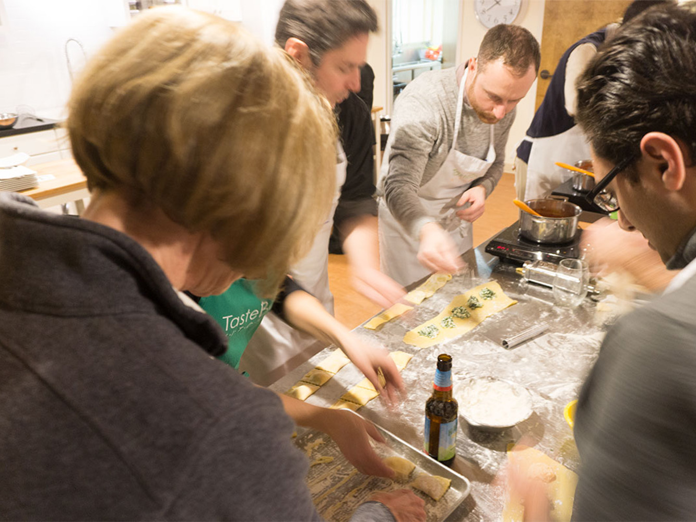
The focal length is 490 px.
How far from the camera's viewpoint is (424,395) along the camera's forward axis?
1.32 metres

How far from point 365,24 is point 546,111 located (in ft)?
6.50

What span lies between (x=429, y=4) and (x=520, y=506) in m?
7.69

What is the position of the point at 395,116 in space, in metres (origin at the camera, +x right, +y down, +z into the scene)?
(0.23, -0.68, 2.33)

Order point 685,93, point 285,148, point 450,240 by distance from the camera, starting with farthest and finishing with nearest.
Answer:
point 450,240, point 685,93, point 285,148

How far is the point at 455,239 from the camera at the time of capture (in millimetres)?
2626

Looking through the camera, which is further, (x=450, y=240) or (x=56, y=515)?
(x=450, y=240)

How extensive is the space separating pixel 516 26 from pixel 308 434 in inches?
72.1

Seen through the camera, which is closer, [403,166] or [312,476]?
[312,476]

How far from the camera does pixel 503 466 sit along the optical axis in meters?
1.10

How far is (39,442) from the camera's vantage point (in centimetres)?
47

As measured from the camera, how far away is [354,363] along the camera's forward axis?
130 cm

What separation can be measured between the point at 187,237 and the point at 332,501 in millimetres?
689

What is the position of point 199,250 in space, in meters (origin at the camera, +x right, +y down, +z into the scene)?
(-0.20, -0.01, 0.66)

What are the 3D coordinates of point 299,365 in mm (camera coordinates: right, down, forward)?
(-143, 313, 1474)

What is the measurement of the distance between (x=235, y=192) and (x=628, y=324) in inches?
20.7

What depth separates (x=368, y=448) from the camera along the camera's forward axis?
1073mm

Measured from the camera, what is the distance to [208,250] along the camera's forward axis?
66cm

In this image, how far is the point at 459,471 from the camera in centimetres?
110

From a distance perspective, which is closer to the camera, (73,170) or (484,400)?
(484,400)

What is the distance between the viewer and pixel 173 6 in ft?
2.01

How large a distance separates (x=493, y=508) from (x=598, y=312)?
93 centimetres

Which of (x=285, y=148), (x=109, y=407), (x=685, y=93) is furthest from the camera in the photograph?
(x=685, y=93)
